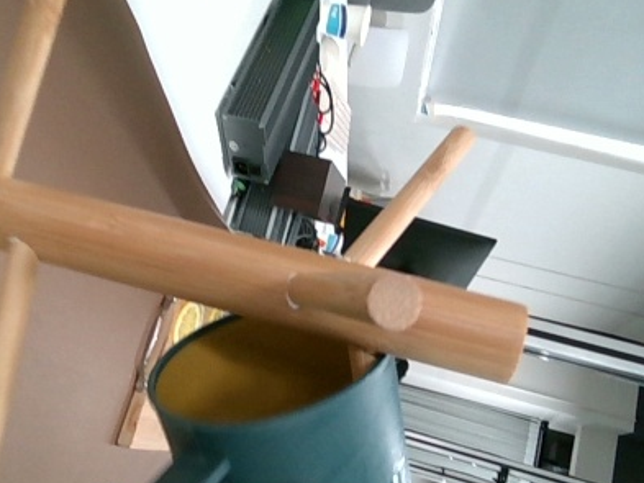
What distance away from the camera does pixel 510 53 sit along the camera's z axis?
9.783 feet

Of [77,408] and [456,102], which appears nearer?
[77,408]

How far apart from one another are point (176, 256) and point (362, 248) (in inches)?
2.32

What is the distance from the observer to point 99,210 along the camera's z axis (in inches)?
7.58

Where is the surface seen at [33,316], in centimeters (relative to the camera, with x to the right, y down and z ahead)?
(-21.4, 5.6, 45.7)

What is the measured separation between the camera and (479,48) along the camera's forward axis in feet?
9.86

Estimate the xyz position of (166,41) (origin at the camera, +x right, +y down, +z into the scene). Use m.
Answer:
(-0.139, -0.178, 0.568)

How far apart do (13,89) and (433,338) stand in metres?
0.15

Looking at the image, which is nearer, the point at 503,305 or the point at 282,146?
the point at 503,305

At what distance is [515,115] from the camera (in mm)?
3294

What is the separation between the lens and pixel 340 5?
1155 mm

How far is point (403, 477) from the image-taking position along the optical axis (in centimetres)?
20.4

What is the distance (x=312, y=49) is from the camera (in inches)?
35.39

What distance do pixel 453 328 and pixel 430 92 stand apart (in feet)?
10.68

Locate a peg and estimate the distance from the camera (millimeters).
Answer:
(392,302), 179 millimeters

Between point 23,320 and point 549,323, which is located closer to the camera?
point 23,320

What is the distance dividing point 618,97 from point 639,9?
0.49 m

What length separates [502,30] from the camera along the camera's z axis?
289.1 centimetres
